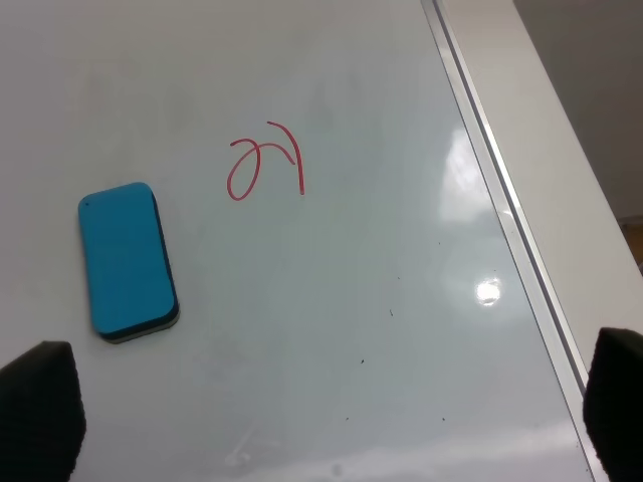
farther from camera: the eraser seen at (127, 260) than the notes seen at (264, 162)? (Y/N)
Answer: N
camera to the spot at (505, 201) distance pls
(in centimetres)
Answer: About 42.5 centimetres from the camera.
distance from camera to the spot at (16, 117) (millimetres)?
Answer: Estimated at 499 millimetres.
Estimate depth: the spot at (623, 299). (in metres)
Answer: About 0.378 metres from the camera.
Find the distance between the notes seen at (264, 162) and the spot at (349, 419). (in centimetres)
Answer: Around 20.6 centimetres.
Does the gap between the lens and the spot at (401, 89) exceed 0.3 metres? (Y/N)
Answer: Y
